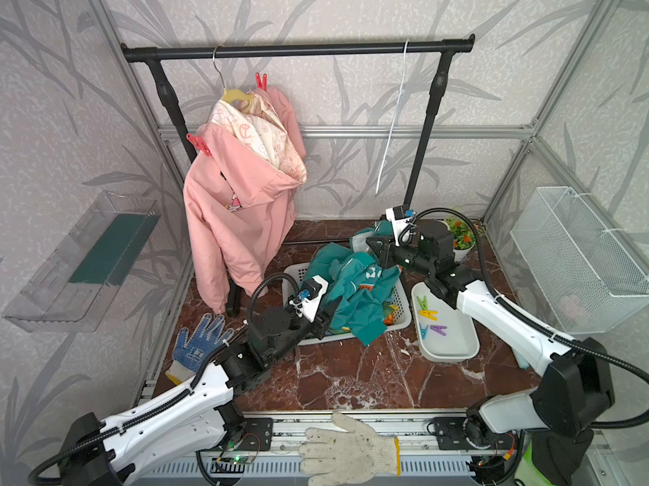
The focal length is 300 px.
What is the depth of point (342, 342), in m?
0.907
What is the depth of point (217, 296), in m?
0.756
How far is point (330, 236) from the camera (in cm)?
117.9
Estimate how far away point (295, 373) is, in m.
0.850
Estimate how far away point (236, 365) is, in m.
0.541
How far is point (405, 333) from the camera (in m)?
0.928
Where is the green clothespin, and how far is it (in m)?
(424, 307), 0.967 m
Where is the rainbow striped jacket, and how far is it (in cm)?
(389, 309), 88.0 cm
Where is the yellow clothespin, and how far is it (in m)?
(424, 312), 0.951 m
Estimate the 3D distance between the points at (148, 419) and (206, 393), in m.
0.083
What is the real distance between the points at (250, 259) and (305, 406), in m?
0.414
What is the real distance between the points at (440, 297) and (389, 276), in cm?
31.2
